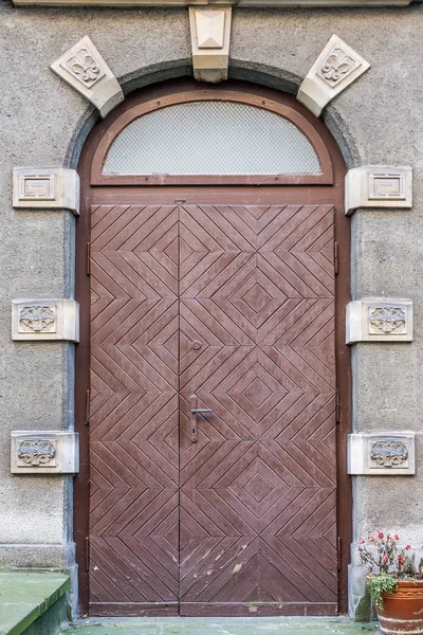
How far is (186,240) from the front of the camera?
21.9 feet

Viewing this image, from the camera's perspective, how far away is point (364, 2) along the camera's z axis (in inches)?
259

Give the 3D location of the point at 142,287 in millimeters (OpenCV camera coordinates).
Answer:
(-474, -206, 6621)

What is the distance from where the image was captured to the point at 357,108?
6.55 metres

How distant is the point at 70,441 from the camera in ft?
20.8

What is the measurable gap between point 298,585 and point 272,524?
0.44 m

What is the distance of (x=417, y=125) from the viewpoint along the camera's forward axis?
21.5ft

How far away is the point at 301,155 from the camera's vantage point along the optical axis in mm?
6785

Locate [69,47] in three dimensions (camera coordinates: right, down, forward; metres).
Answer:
(-0.97, -1.84, 6.58)

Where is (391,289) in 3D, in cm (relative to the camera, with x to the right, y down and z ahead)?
(120, -19, 646)

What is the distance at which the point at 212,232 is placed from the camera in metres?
6.67

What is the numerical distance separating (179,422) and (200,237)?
1.28 metres

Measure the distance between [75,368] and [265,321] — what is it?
4.40 ft

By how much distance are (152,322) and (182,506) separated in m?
1.25

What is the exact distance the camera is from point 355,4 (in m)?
6.60

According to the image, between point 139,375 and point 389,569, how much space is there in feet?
6.76

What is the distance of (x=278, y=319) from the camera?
6613 millimetres

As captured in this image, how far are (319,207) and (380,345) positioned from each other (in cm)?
105
